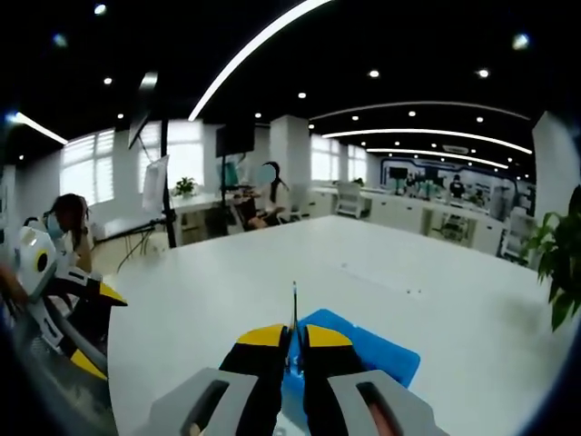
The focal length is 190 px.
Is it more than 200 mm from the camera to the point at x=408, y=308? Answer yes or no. Yes.
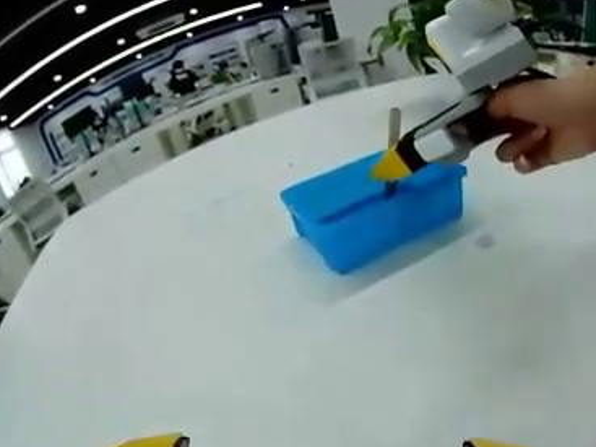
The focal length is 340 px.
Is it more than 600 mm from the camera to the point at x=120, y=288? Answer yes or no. No.
